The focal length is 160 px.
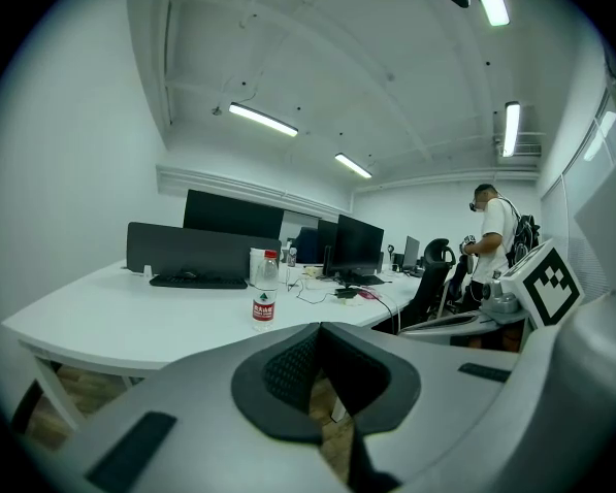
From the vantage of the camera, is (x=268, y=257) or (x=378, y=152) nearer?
(x=268, y=257)

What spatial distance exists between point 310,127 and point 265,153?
3.823ft

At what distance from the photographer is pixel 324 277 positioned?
1164 millimetres

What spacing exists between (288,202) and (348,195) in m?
2.15

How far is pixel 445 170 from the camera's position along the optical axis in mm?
2645

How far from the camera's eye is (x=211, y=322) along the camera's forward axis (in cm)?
38.9

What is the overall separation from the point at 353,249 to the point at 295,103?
116.97 inches

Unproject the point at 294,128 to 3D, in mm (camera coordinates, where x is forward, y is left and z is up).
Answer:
(2283, 247, 2014)

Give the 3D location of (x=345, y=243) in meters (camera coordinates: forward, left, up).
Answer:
(1.025, -0.250, 0.018)

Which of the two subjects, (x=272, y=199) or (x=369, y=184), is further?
(x=369, y=184)

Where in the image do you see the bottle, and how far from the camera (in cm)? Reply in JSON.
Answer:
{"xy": [264, 290], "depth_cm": 39.2}

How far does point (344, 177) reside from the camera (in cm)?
464.0

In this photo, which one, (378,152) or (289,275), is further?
(378,152)

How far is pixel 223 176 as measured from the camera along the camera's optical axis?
108.93 inches

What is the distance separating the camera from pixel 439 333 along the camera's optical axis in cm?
10.3

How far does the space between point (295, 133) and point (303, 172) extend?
4.993 feet

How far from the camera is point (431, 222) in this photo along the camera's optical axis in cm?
295.7

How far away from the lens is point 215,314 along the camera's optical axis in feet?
1.43
